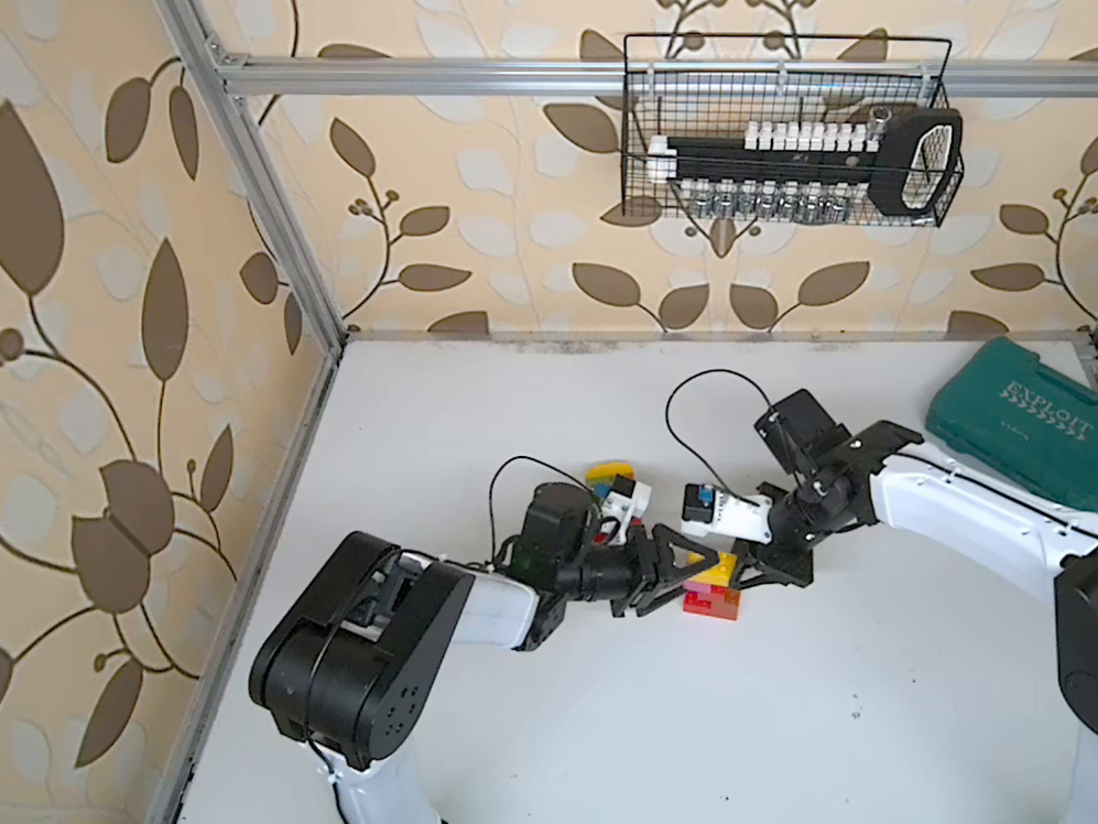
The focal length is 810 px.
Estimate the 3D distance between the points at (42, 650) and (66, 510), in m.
0.124
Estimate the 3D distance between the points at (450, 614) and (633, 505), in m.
0.386
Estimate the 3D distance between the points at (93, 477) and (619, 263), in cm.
67.9
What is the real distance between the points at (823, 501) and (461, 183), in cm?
66.3
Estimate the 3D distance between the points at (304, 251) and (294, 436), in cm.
26.6
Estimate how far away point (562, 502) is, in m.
0.771
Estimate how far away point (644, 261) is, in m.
1.148
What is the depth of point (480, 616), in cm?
62.8
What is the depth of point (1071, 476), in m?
1.033
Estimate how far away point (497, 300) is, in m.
1.211
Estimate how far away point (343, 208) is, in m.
1.092
